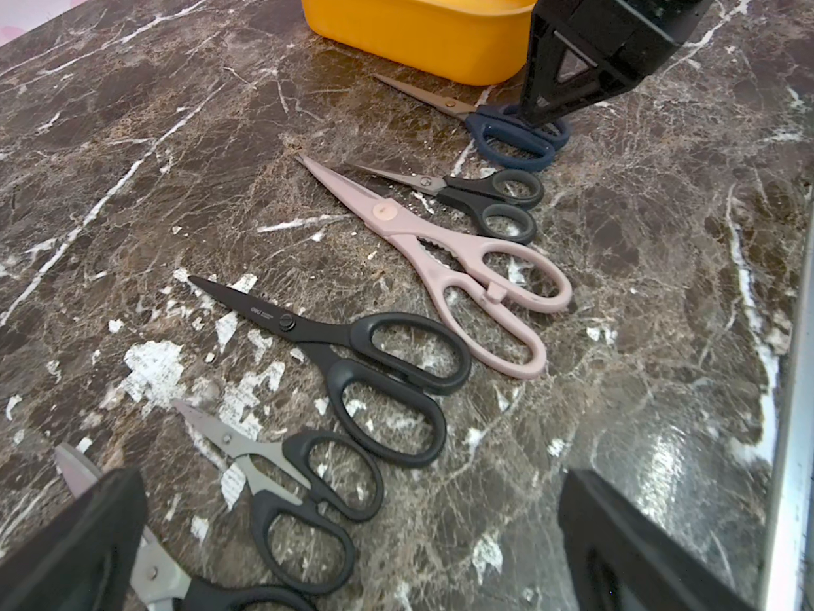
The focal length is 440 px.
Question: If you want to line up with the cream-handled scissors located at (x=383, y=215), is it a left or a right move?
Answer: right

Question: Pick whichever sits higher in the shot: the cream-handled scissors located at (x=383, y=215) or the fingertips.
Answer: the cream-handled scissors located at (x=383, y=215)

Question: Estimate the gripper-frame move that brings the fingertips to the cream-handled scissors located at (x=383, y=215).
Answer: 22 mm to the right / 27 mm down / 201 mm forward

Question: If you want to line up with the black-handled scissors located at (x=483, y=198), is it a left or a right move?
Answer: right

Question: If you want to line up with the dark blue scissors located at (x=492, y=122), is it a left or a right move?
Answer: right

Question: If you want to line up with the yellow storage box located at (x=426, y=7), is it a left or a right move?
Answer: right

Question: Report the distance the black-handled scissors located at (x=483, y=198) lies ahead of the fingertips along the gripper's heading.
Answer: 209 mm

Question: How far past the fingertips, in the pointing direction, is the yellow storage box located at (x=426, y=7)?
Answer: 311 mm

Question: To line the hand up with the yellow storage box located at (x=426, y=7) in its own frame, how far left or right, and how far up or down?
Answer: 59 mm to the right / 86 mm up

